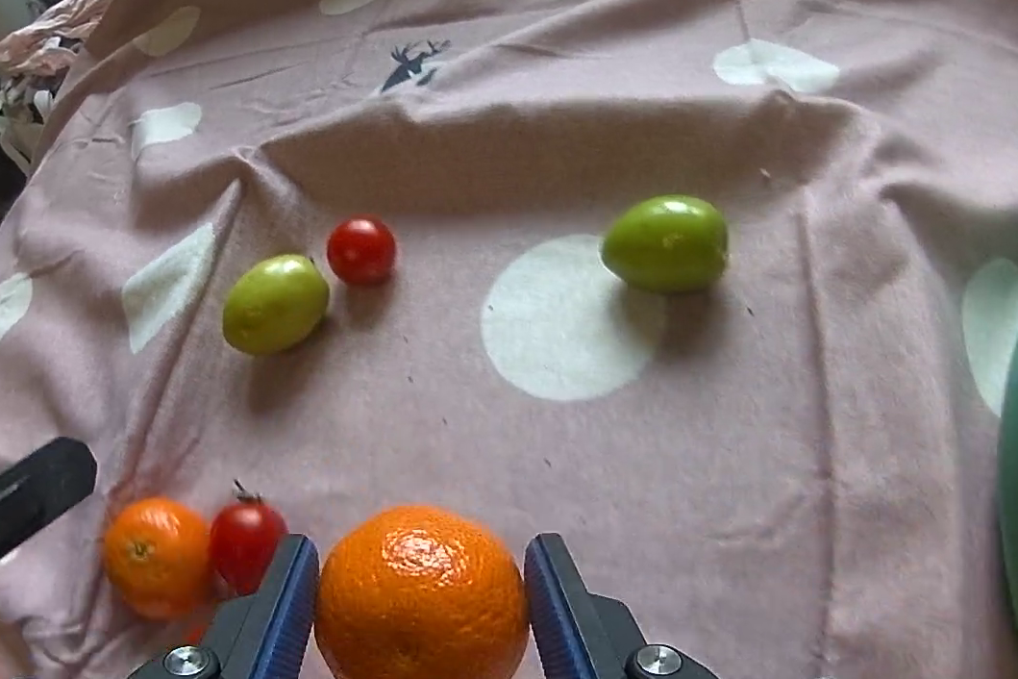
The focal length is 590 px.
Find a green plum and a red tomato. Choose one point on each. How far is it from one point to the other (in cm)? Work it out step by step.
Green plum: at (665, 241), depth ≈ 18.1 cm
Red tomato: at (360, 250), depth ≈ 23.1 cm
Difference across the image ≈ 10.6 cm
Depth difference = 23.1 - 18.1 = 5.0 cm
Total distance = sqrt(difference across the image^2 + depth difference^2) = sqrt(10.6^2 + 5.0^2) = 11.7 cm
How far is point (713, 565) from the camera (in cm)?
15.4
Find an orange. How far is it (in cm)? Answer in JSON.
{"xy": [419, 598], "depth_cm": 10.0}
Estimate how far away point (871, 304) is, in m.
0.147
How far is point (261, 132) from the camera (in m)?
0.325
